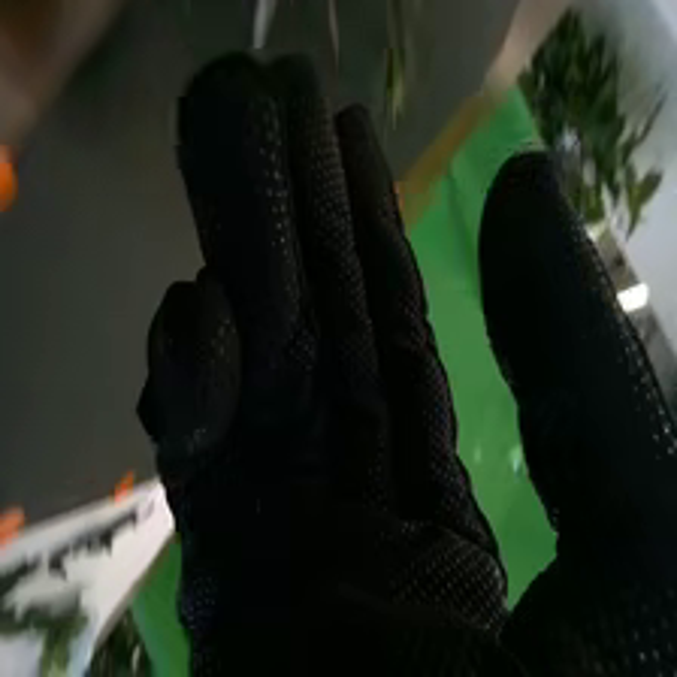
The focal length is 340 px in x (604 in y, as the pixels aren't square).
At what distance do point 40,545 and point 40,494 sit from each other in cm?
4.3

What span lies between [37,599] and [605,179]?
3460mm

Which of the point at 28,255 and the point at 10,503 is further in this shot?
the point at 10,503

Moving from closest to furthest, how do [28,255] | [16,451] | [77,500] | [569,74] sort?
[28,255] → [16,451] → [77,500] → [569,74]

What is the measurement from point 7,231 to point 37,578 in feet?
0.654

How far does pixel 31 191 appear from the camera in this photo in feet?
0.329

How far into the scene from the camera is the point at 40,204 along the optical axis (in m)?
0.104

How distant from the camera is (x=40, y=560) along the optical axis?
22.0cm

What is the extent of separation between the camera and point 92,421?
184 millimetres

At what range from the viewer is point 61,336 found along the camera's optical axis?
0.457ft

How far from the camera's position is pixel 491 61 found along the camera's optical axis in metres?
0.378

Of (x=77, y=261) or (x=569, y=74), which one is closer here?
(x=77, y=261)

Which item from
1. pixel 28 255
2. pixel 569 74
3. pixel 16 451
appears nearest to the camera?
pixel 28 255

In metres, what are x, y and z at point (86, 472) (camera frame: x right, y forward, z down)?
(-0.156, 0.206, 0.047)

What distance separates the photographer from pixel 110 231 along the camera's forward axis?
128mm

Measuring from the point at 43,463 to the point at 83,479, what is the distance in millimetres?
37

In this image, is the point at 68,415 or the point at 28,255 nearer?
the point at 28,255

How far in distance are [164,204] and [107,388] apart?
7.9 cm

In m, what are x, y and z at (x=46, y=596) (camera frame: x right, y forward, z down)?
(-0.221, 0.254, 0.110)

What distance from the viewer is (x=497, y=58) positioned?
0.390 m

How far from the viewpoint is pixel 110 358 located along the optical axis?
167mm

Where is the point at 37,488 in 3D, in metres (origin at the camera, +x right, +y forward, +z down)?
(-0.162, 0.180, 0.045)

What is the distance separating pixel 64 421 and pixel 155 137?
10.7 cm
